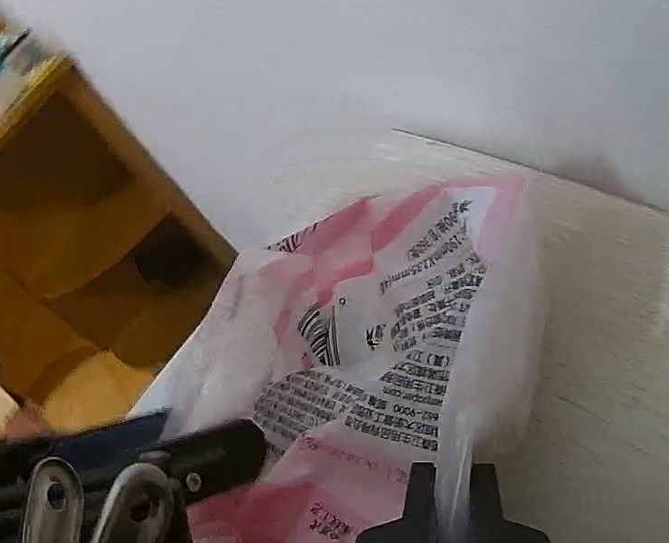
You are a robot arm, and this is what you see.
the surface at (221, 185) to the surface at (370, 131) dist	43.9 cm
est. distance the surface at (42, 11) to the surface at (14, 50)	31.2 cm
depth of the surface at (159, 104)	62.7 cm
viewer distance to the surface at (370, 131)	30.2 cm
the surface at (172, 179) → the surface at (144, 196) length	20.2 cm
